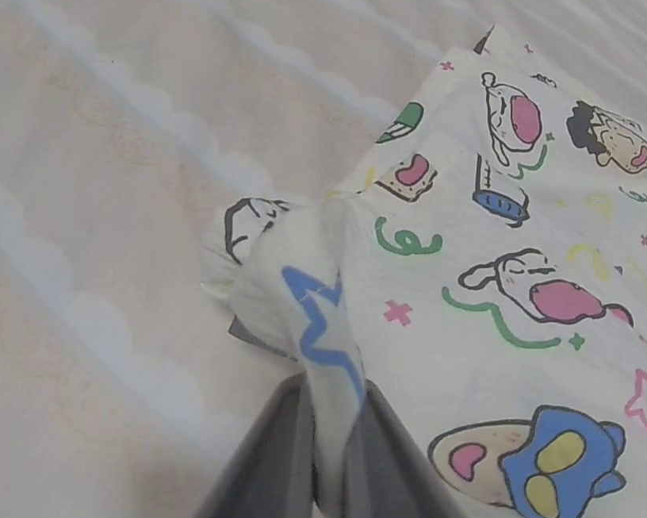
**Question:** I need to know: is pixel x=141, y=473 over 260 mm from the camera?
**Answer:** No.

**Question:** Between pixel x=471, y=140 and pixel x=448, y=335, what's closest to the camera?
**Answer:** Pixel x=448, y=335.

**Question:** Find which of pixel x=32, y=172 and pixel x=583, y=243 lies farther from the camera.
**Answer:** Pixel x=583, y=243.

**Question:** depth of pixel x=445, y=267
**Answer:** Around 152 mm.

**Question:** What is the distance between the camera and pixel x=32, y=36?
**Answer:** Around 154 mm.

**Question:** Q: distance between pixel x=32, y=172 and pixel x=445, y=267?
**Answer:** Around 158 mm.

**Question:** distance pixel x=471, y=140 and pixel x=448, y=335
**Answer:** Around 94 mm.

